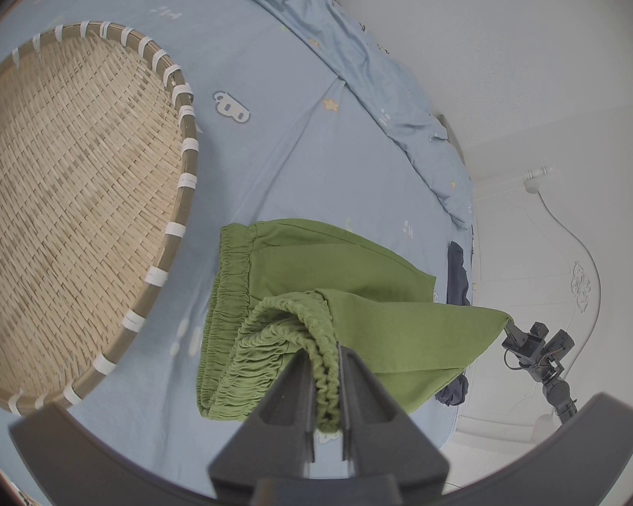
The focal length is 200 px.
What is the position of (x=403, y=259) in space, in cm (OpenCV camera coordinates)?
(16.7, 1.4, 36.2)

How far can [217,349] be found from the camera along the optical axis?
147mm

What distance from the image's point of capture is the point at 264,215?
0.209 metres

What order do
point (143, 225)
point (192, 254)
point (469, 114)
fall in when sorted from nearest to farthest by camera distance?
point (143, 225), point (192, 254), point (469, 114)

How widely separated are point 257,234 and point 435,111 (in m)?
1.624

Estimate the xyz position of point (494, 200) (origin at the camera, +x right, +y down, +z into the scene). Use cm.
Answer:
(106.2, -30.7, 89.6)

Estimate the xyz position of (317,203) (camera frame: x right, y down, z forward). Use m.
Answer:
(0.001, -0.066, 0.259)

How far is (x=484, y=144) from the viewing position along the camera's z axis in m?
1.131

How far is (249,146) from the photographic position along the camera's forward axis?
203 mm

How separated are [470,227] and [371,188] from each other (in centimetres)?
91.7

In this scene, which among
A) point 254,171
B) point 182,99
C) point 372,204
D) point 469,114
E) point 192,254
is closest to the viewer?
point 182,99

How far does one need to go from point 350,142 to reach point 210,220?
277 millimetres

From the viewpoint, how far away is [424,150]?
47.8 centimetres

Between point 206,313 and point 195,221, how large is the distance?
0.271 feet

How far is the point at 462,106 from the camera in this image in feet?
3.205

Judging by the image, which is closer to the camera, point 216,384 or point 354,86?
point 216,384

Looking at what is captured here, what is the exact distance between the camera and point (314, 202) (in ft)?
0.837

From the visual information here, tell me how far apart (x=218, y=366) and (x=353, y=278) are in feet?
0.595

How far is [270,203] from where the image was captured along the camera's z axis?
0.706ft

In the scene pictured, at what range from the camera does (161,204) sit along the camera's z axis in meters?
0.130

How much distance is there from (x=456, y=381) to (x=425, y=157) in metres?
0.697

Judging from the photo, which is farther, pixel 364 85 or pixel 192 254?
pixel 364 85

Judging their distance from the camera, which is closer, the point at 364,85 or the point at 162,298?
the point at 162,298
